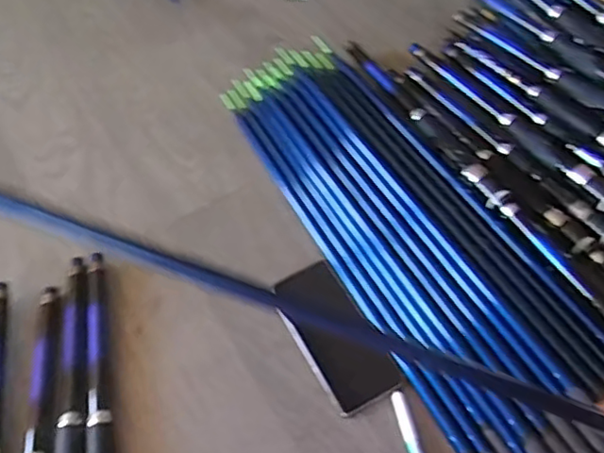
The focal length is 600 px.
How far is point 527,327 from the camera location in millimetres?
621

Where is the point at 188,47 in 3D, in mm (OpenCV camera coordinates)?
(-174, -273, 896)

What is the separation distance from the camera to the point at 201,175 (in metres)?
0.772

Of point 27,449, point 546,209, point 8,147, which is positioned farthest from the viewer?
point 8,147

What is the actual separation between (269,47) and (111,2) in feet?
0.931

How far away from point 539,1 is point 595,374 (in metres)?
0.494

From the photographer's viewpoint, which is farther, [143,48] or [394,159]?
[143,48]

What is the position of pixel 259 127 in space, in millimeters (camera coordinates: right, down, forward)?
(-58, -133, 796)

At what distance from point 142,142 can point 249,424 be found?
397 millimetres

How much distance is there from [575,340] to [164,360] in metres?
0.415

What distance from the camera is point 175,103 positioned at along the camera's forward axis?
0.839m

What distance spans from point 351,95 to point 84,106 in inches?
14.93

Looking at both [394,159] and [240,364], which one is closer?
[240,364]

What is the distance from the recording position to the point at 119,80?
2.840 feet

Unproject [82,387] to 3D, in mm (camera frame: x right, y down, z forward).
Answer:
(-216, 157, 596)

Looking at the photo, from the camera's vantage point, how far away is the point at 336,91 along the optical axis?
81.6 cm

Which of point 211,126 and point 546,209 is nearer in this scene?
point 546,209

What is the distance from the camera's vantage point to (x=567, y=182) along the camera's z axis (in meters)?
0.719

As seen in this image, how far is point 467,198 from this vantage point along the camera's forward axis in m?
0.712

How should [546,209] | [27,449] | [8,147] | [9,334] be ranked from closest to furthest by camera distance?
[27,449]
[9,334]
[546,209]
[8,147]

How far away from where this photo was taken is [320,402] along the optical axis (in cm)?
60.7

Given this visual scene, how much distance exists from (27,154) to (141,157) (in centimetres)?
15.6

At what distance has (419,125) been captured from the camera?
2.533ft
